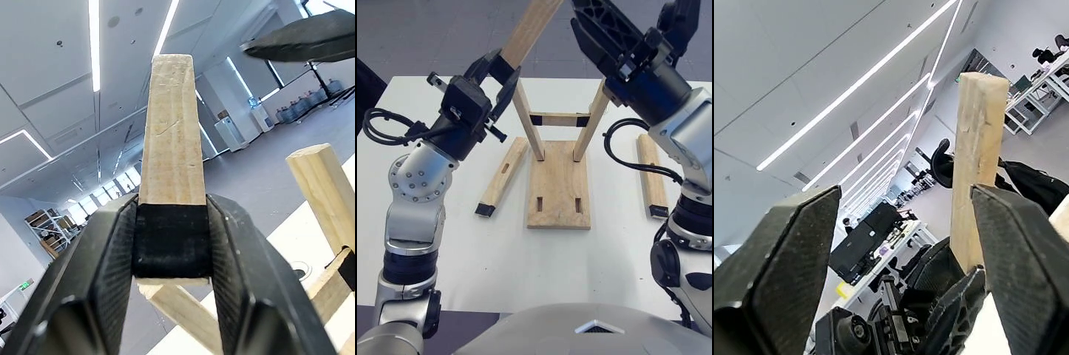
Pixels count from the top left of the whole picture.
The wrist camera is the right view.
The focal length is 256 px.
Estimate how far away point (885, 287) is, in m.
0.222
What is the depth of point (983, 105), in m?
0.114
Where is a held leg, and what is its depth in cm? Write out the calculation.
Position in the image: (977, 161)
Endpoints: (959, 264), (985, 74)
Size in pixels = sqrt((985 - 959)^2 + (264 - 74)^2) = 192 px
Real size ≈ 9.9 cm
Depth = focal length * real size / size in pixels = 256 * 9.9 / 192 = 13.2 cm
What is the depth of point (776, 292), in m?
0.062
